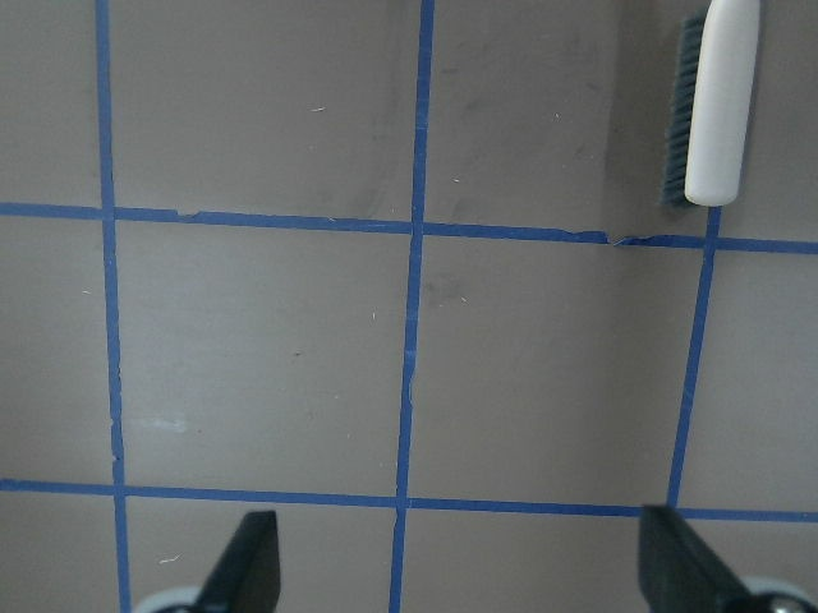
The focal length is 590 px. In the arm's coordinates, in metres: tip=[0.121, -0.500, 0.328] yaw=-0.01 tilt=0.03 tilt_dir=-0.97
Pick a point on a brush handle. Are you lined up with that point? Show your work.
Brush handle: pixel (725, 73)
Spot straight below the gripper: (423, 327)
Gap right in the picture ~ 0.205 m
Gap up in the picture ~ 0.180 m
Picture right, in the arm's axes = (cos(yaw), sin(yaw)) = (cos(-0.01), sin(-0.01)) = (1.000, -0.010)
Picture up, in the arm's axes = (-sin(yaw), cos(yaw)) = (0.010, 1.000)
Move = gap right * picture right + gap up * picture up = 0.205 * (1.000, -0.010) + 0.180 * (0.010, 1.000) = (0.207, 0.178) m
Goal = tip + move = (0.121, -0.500) + (0.207, 0.178) = (0.328, -0.322) m
Length of the move = sqrt(0.207**2 + 0.178**2) = 0.273 m
Lined up (within 0.02 m)? 0.273 >= 0.02, so no
